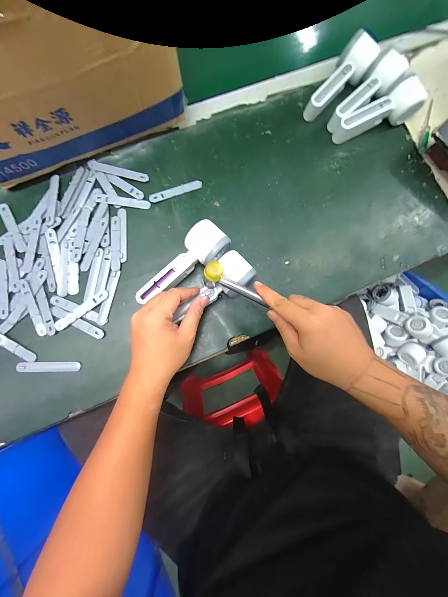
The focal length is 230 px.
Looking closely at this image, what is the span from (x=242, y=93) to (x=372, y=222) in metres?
0.345

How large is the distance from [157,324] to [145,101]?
1.087ft

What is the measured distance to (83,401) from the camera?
0.360 meters

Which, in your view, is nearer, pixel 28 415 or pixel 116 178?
pixel 28 415

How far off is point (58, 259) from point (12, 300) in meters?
0.095

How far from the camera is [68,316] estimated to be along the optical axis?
37.3cm

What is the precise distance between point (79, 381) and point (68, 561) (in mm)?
204

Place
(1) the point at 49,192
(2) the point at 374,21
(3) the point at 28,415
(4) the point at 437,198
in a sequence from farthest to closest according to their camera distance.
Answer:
(2) the point at 374,21
(4) the point at 437,198
(1) the point at 49,192
(3) the point at 28,415

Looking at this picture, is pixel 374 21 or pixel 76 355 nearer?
pixel 76 355

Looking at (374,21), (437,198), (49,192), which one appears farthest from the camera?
(374,21)

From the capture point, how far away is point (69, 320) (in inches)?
14.67

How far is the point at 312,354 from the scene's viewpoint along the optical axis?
0.281m

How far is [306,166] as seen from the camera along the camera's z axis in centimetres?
43.6

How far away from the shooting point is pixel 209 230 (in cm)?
36.5

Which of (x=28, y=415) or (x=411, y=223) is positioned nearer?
(x=28, y=415)

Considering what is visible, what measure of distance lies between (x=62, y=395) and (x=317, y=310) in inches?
15.67

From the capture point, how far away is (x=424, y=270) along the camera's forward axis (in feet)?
4.330

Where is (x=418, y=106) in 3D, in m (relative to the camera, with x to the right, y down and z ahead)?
(0.349, -0.344, 0.419)

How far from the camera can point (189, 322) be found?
0.320 m

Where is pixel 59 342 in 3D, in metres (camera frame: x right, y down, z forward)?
(-0.262, 0.069, 0.372)

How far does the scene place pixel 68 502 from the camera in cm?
24.6

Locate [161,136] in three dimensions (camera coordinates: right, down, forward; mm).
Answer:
(-114, -297, 427)

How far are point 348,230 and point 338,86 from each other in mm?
256
